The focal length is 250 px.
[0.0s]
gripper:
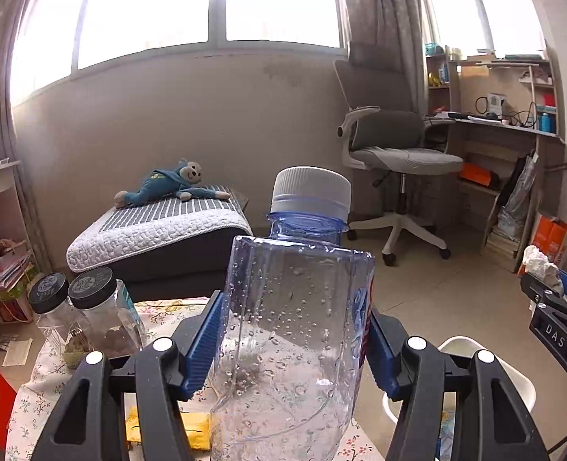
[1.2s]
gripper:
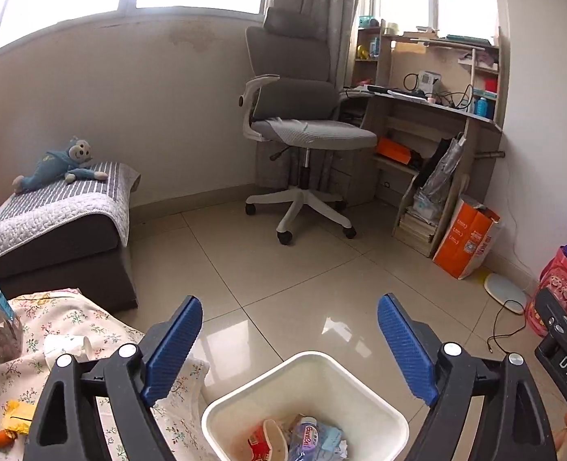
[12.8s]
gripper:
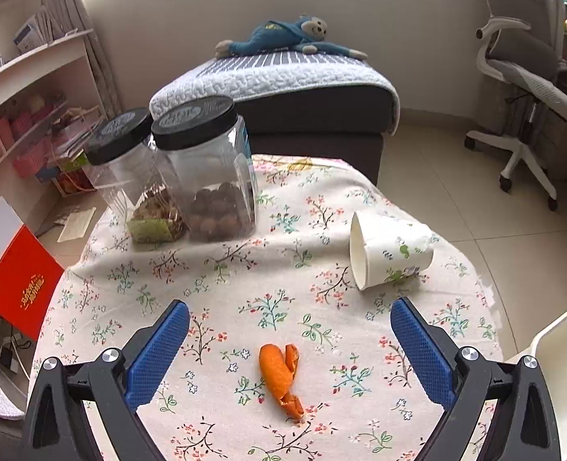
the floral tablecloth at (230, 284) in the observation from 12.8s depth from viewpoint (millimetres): 271
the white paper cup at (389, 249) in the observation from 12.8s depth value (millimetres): 226
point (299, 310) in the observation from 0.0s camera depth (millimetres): 80
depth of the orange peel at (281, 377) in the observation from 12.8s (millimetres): 182
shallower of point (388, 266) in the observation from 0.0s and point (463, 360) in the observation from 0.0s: point (463, 360) in the observation from 0.0s
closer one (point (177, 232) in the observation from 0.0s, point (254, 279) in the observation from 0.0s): point (254, 279) in the observation from 0.0s
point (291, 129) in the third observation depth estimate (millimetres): 518
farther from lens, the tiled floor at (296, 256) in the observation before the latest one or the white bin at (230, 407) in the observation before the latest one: tiled floor
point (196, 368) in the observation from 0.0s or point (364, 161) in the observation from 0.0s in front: point (196, 368) in the observation from 0.0s
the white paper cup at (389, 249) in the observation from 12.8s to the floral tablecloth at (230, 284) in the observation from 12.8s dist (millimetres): 172
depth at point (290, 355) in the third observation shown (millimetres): 204
